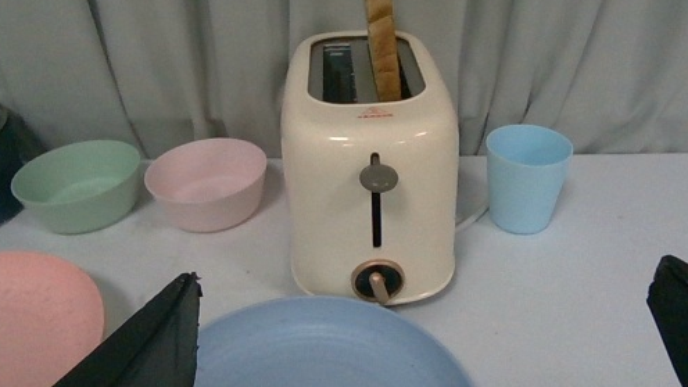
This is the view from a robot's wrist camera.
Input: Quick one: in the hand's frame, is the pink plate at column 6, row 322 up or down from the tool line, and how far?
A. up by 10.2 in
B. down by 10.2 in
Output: B
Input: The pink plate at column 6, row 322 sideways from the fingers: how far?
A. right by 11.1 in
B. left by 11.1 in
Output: B
